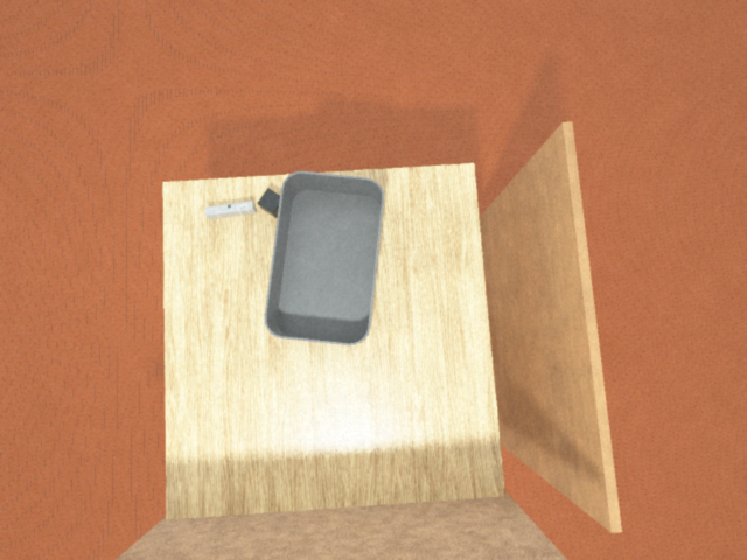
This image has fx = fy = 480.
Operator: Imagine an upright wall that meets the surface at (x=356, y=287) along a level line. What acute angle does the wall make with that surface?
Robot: 90 deg
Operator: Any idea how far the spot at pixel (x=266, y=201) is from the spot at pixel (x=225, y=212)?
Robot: 0.099 meters
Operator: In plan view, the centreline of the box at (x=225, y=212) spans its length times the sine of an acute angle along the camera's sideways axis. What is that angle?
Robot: 79 deg
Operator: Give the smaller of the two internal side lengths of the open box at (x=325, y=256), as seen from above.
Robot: 0.213 meters
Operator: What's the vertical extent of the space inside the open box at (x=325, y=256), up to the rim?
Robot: 0.116 meters
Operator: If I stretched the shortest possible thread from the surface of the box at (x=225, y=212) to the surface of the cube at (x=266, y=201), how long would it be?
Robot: 0.010 meters
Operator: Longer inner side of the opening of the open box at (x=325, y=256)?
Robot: 0.352 meters
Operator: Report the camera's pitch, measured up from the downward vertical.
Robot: 7 deg
